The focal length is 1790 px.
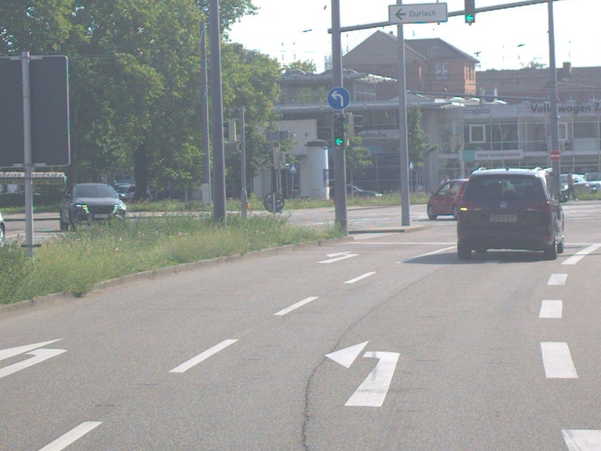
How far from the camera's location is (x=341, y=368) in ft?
48.0

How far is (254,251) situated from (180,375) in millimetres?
18678

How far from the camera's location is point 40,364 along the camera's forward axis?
1486cm

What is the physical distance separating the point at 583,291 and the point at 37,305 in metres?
7.85

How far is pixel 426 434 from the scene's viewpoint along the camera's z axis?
10.8 meters

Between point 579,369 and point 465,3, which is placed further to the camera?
point 465,3

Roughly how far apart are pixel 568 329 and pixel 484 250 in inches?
595

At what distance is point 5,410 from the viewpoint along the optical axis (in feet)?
38.7

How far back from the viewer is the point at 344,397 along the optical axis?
1273 centimetres

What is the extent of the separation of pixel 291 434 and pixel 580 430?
1.79m

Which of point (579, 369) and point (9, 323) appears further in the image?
point (9, 323)

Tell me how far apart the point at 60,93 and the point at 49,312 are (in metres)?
6.50

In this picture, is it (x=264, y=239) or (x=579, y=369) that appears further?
(x=264, y=239)

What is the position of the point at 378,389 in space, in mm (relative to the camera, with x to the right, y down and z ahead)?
(572, 1187, 13069)

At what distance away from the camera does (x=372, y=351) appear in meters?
16.1

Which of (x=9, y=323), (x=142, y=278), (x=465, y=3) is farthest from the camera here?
(x=465, y=3)

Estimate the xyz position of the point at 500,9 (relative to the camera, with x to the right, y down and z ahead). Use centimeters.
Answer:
(504, -542, 4499)

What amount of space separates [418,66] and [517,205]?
807 inches

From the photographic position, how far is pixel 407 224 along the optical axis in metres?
49.8

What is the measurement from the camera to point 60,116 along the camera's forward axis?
86.0 feet

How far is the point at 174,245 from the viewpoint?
98.6ft

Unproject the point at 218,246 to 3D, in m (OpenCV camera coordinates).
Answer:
(-1.40, 0.35, 30.34)

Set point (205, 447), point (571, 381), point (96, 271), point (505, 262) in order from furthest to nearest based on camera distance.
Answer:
point (505, 262) > point (96, 271) > point (571, 381) > point (205, 447)
